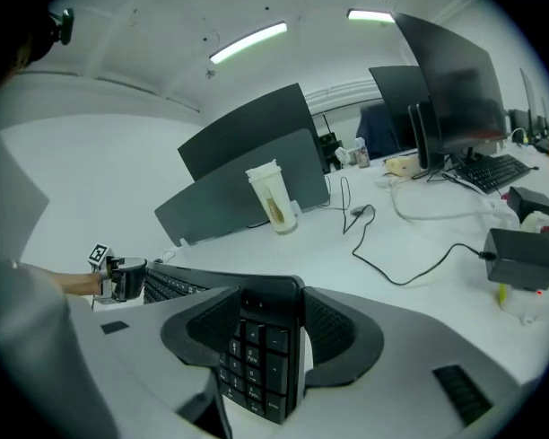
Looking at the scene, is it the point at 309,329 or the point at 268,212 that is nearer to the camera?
the point at 309,329

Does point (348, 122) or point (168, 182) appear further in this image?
point (348, 122)

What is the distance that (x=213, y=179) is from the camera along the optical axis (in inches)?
17.89

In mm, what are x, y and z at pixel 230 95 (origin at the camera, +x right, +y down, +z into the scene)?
(-1046, -2958, 2489)

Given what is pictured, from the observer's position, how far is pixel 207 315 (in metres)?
0.063

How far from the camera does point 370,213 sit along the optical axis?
29.8 cm

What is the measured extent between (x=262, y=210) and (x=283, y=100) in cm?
43.8

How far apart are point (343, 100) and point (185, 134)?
3.398 metres

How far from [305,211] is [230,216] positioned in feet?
0.928

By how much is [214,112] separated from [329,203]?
386.1cm

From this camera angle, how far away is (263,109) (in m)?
0.446

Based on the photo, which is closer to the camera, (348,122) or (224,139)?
(224,139)

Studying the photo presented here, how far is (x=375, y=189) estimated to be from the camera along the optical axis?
400 millimetres

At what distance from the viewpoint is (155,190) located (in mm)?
1270

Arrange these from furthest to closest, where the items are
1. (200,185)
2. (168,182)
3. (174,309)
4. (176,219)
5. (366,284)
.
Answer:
(168,182) → (176,219) → (200,185) → (366,284) → (174,309)

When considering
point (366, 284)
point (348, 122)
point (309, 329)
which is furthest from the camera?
point (348, 122)

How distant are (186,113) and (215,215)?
3358mm

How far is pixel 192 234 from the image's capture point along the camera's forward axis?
59.6cm

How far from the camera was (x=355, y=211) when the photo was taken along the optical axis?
33.5 centimetres

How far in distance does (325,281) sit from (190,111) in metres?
4.029

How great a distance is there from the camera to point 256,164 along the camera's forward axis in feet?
1.353

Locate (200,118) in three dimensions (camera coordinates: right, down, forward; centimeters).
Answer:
(-190.1, -259.5, 274.5)

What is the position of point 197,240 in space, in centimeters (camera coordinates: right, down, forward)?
(-37.2, 10.1, 60.6)
